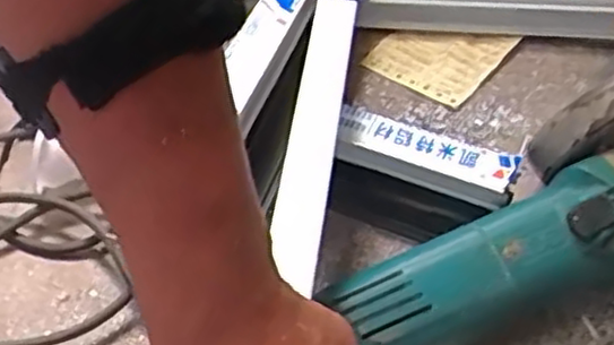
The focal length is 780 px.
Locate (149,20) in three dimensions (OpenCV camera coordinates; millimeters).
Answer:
(-48, -46, 237)

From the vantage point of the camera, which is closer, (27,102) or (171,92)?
(171,92)

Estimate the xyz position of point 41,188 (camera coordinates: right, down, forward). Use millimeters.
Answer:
(-176, 11, 514)

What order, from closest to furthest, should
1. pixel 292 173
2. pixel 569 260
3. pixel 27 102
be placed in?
pixel 27 102 < pixel 569 260 < pixel 292 173

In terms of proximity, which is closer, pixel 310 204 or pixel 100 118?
pixel 100 118

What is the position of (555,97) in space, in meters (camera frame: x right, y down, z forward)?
(0.178, -0.053, 0.564)

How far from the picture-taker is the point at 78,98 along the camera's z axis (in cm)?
24.3

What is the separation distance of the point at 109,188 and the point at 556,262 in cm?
26.3

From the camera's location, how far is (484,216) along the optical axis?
0.457 metres

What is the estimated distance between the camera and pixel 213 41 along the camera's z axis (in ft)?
0.803

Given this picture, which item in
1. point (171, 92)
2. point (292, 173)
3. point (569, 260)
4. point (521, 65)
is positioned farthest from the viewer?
point (521, 65)

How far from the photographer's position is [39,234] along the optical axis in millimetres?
519

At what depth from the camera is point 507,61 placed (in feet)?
1.944

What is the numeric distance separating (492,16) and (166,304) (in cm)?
41.5

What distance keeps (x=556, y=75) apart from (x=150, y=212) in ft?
1.352

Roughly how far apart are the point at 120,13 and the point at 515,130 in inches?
14.53

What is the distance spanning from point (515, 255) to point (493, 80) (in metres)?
0.193

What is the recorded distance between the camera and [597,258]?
0.426m

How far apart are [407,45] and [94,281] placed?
0.298m

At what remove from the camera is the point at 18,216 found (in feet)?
1.705

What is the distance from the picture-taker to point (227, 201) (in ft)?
0.844

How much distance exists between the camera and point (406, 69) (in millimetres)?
595
